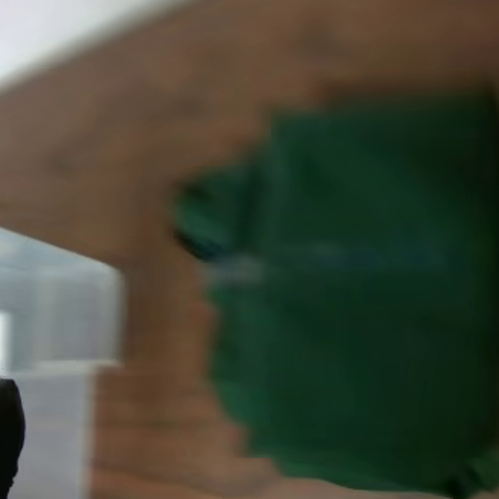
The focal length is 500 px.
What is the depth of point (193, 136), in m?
0.32
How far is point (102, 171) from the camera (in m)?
0.36
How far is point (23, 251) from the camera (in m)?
0.38
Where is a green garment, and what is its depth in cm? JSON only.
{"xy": [347, 230], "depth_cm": 24.5}
